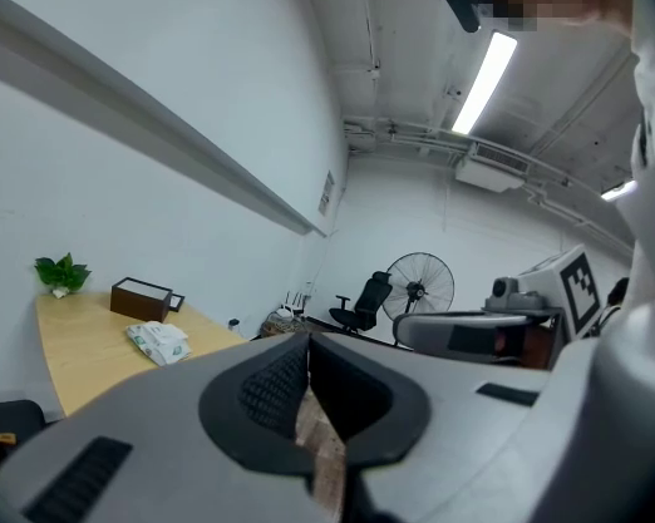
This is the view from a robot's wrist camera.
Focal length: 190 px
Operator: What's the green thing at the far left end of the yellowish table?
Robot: It's a small leafy green plant.
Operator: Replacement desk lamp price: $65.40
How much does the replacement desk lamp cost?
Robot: The replacement desk lamp costs $65.40.
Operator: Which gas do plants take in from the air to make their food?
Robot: Plants take in carbon dioxide to make their food through photosynthesis.
Operator: Find which of the standing fan located at 418,286 and the point at 459,148 lies farther from the camera.
Robot: The point at 459,148.
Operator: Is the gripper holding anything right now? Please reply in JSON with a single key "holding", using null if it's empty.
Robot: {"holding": null}
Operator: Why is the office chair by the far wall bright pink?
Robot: It's black, not pink.
Operator: From the camera's point of view, how much farther is the point at 316,251 than the point at 187,99? Say it as you would aloud.
Robot: Two hundred fifty-seven centimetres.
